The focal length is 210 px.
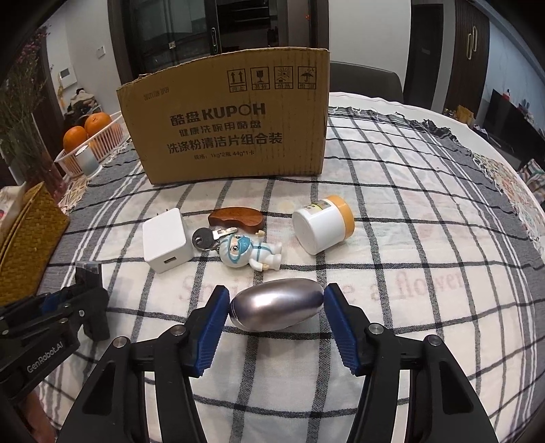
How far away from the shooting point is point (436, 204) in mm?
214

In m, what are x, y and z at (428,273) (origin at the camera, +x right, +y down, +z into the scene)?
(0.144, 0.037, 0.158)

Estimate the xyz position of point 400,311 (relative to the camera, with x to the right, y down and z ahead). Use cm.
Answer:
(10.1, 6.2, 14.1)

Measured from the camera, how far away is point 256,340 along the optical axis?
13.8 cm

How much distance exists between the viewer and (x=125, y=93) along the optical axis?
143mm

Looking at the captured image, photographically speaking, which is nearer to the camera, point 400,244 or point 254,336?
point 254,336

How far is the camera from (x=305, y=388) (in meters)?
0.113

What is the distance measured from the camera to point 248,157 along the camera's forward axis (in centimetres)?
22.4

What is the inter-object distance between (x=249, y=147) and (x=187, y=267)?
0.457 ft

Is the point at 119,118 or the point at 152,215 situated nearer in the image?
the point at 152,215

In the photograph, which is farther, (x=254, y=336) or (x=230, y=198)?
(x=230, y=198)

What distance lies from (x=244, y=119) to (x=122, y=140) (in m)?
0.465

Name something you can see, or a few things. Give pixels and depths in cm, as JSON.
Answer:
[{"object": "cardboard box", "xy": [232, 130], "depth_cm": 19.5}, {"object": "white charger", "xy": [165, 240], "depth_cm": 16.9}, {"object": "orange lid", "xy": [341, 216], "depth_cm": 15.8}]

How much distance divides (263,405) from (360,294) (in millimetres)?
112

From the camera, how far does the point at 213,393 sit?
0.112 meters

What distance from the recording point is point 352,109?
1.368 feet

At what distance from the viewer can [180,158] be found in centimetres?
22.1

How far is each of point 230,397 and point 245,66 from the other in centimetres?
26.2
